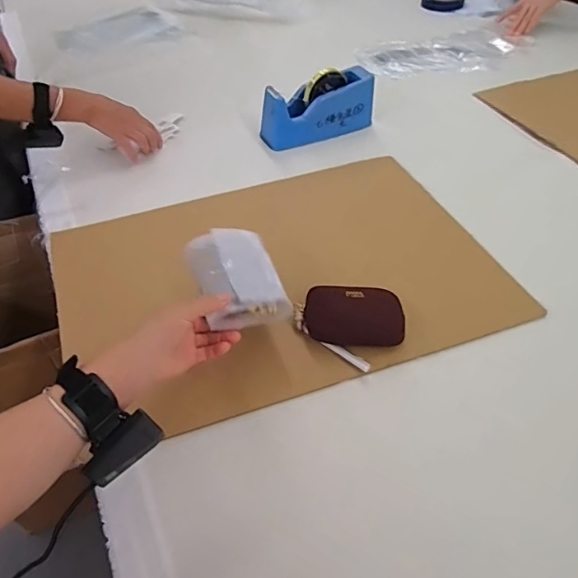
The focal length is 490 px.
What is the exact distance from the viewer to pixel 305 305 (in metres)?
0.597

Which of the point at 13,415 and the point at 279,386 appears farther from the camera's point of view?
the point at 279,386

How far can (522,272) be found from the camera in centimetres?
65.9

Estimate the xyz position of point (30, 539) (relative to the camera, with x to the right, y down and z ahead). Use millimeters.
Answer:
(-290, 280, 518)

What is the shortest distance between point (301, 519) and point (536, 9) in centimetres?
119.5

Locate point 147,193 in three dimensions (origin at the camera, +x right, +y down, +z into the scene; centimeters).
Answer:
(-23.6, -15.8, 78.1)

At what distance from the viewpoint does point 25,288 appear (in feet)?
3.125

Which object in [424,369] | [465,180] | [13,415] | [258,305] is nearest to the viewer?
[13,415]

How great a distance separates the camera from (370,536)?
455mm

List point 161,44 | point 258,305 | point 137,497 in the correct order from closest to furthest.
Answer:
1. point 137,497
2. point 258,305
3. point 161,44

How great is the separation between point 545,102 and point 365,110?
0.352 meters

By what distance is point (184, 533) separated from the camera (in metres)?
0.439

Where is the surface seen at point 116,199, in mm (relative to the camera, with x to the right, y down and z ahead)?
(-281, -145, 759)

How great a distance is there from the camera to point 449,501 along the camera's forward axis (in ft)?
1.587

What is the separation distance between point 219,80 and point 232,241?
58.0 centimetres

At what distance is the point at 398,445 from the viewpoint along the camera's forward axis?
1.696 ft

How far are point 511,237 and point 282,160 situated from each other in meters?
0.391

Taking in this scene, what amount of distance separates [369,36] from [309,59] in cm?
20.7

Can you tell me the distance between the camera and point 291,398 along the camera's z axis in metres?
0.541

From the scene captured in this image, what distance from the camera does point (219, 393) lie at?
524 millimetres

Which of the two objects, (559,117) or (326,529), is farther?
(559,117)

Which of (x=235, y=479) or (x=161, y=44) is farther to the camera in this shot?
(x=161, y=44)

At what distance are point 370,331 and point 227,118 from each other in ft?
1.836
